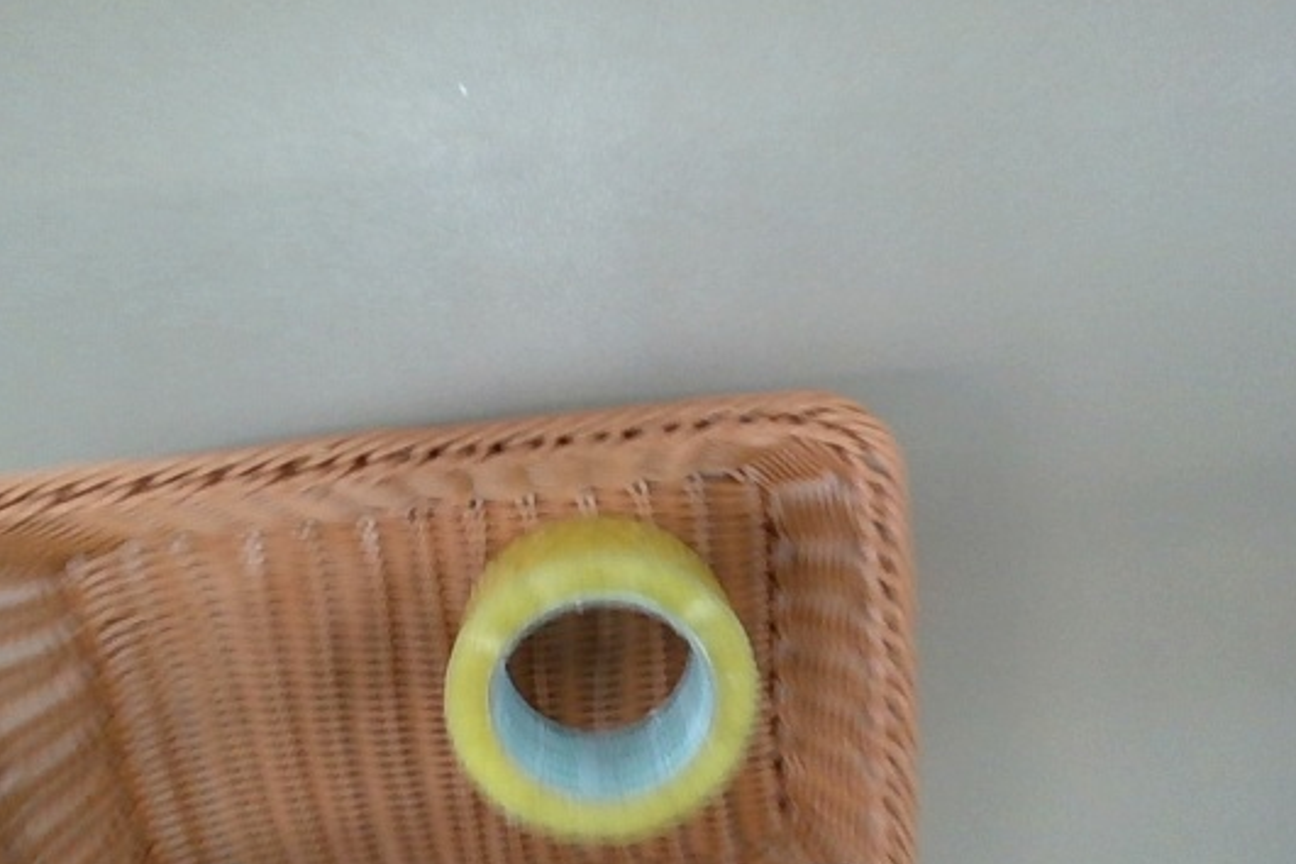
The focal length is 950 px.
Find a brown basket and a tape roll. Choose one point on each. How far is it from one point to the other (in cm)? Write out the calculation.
Brown basket: at (169, 667), depth ~ 37.6 cm
Tape roll: at (623, 784), depth ~ 34.6 cm
Offset across the image ~ 18.4 cm
Depth offset = 37.6 - 34.6 = 3.0 cm
Distance = sqrt(offset across the image**2 + depth offset**2) = sqrt(18.4**2 + 3.0**2) = 18.6 cm
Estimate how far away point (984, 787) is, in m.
0.420
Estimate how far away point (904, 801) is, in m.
0.347
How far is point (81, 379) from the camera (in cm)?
35.1
